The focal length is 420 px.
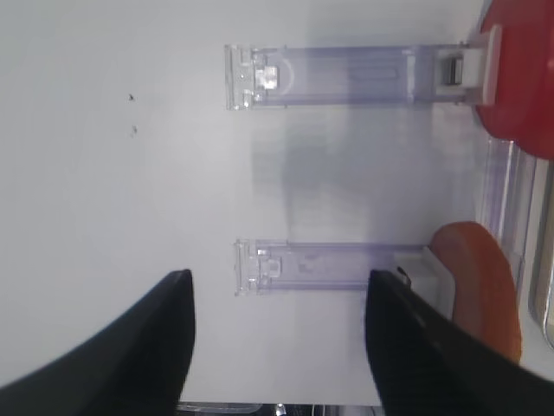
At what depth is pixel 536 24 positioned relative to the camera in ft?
0.610

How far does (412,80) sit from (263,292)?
0.172 m

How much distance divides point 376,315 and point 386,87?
187 millimetres

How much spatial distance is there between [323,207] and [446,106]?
0.100 meters

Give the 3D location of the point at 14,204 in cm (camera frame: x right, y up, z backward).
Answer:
(-18.1, -1.1, -29.3)

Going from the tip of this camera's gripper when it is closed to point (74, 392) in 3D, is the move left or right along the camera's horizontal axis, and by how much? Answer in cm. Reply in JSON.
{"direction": "left", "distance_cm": 3.1}

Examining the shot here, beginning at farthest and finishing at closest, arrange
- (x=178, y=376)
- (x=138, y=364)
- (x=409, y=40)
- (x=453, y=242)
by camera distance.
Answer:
(x=409, y=40) → (x=453, y=242) → (x=178, y=376) → (x=138, y=364)

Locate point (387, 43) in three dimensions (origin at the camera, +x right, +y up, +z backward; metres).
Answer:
(0.066, 0.087, -0.258)

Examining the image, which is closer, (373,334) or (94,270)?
(373,334)

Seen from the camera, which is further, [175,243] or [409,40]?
[175,243]

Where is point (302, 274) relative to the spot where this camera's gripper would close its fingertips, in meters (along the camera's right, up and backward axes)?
(0.016, -0.032, -0.174)

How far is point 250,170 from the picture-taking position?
28.0 centimetres

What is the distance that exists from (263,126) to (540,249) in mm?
199

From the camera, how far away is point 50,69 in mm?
271

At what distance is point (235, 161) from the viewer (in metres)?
0.279

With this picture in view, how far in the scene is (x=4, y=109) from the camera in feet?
0.913

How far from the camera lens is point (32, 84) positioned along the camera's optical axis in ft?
0.899

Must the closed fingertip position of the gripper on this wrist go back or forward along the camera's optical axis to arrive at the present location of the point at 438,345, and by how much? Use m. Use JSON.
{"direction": "back", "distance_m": 0.042}

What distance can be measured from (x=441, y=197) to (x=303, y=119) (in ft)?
0.341

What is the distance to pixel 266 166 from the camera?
0.279 meters

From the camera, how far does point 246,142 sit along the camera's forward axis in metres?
0.276

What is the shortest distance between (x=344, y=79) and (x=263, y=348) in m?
0.197

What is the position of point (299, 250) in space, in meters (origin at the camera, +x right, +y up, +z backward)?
(0.015, -0.042, -0.291)

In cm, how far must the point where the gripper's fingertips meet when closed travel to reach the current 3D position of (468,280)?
12.9

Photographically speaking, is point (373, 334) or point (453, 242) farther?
point (453, 242)

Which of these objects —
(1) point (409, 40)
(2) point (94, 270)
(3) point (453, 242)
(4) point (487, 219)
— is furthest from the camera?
(2) point (94, 270)

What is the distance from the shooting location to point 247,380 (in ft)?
1.039
